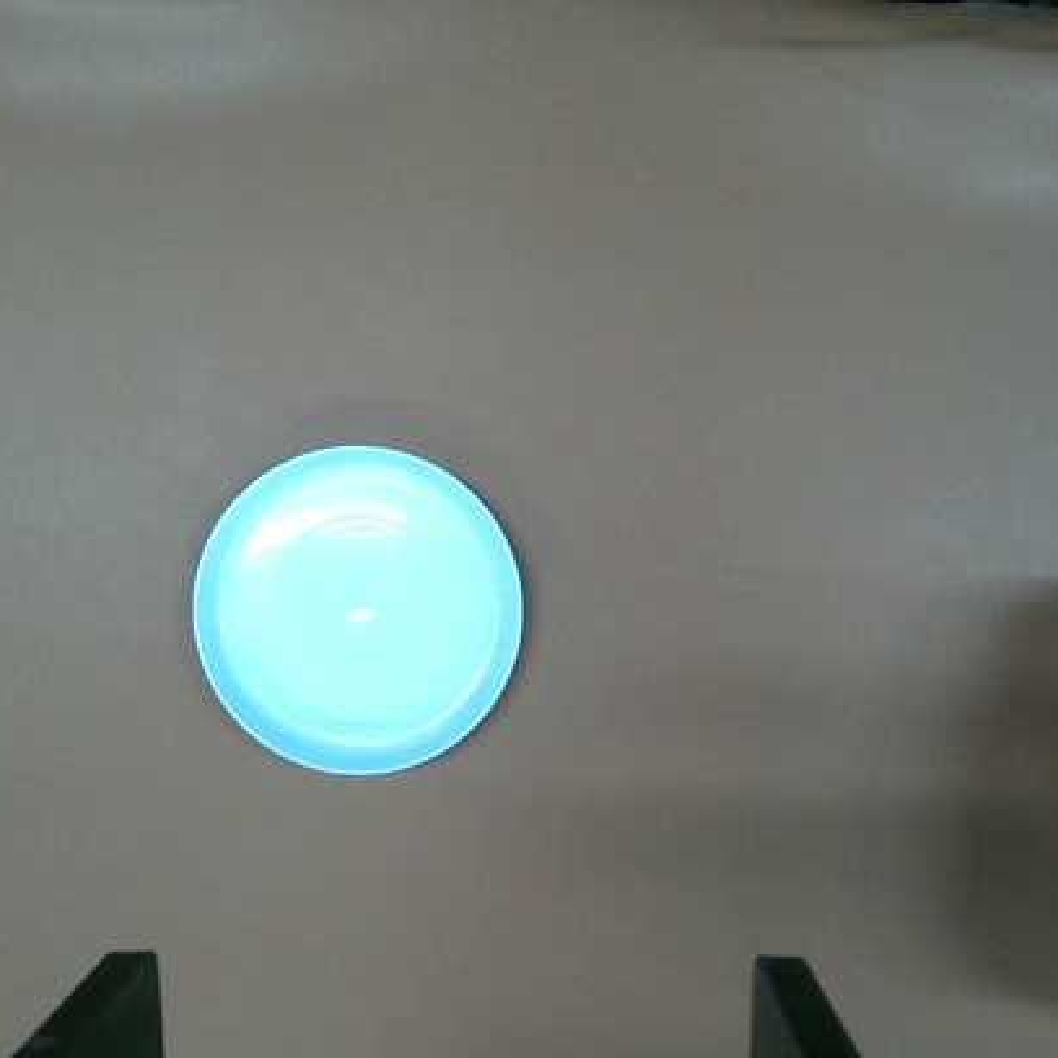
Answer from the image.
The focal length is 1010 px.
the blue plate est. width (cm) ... 19
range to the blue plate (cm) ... 58
